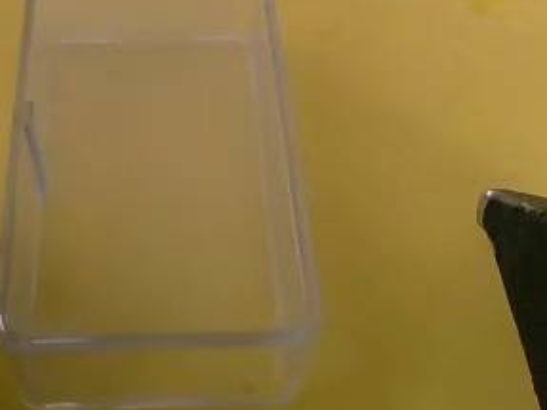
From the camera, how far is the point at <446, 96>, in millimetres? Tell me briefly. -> The point at <446, 96> appears at a camera distance of 121 millimeters.
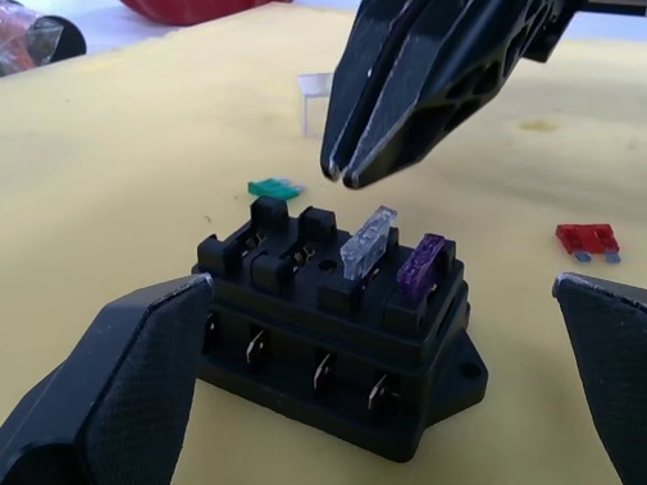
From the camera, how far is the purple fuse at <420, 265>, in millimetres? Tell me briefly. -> The purple fuse at <420, 265> appears at a camera distance of 110 millimeters.
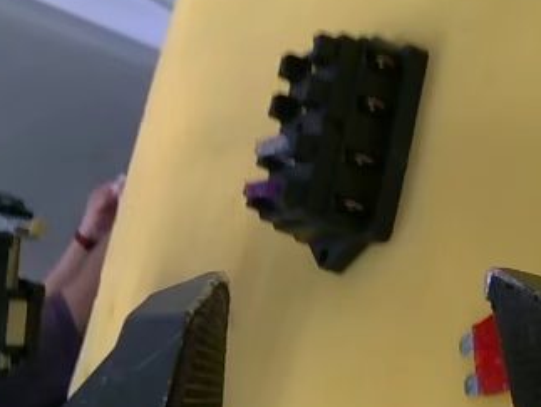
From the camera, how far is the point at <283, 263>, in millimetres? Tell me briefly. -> The point at <283, 263> appears at a camera distance of 252 millimeters.
